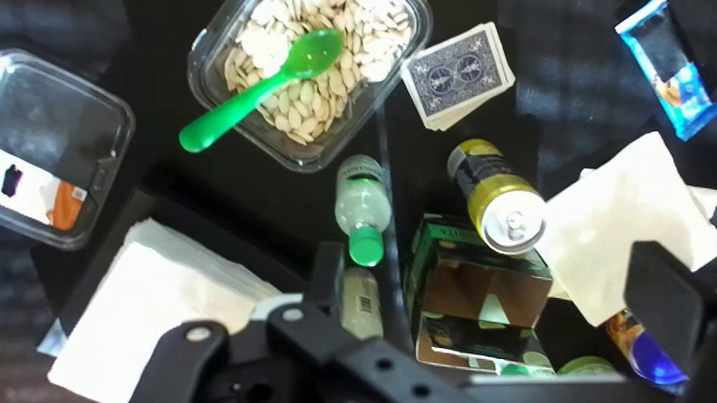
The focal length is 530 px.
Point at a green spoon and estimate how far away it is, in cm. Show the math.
Pixel: (248, 106)
Edge pixels: (179, 141), (342, 34)
Size in the image = sqrt((342 - 179)^2 + (141 - 34)^2) = 195 px
Actual size ≈ 16.0 cm
Distance = focal length * actual size / size in the image = 530 * 16.0 / 195 = 43.5 cm
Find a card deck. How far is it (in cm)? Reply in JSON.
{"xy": [460, 74], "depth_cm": 51.0}
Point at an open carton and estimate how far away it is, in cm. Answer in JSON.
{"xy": [479, 296], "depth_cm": 48.7}
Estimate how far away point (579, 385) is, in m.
0.10
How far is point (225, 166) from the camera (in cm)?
53.5
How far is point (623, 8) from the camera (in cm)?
50.8
